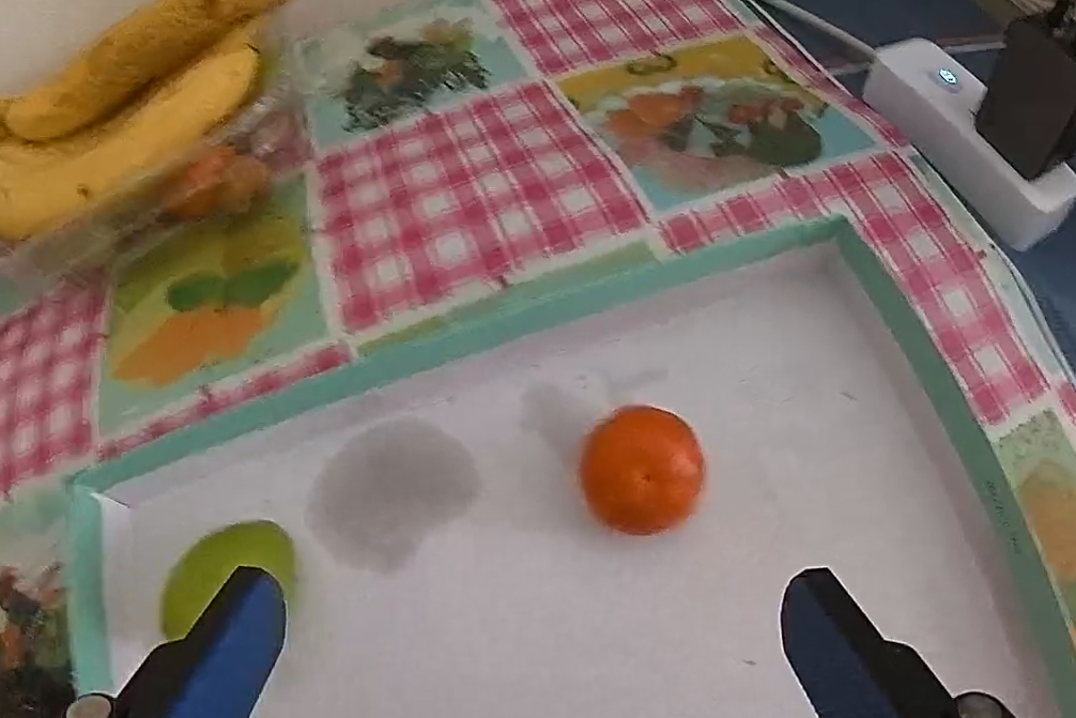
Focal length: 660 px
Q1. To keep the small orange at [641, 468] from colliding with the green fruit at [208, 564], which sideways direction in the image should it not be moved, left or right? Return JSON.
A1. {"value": "left"}

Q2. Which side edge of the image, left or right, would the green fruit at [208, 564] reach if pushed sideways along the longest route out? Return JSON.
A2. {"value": "right"}

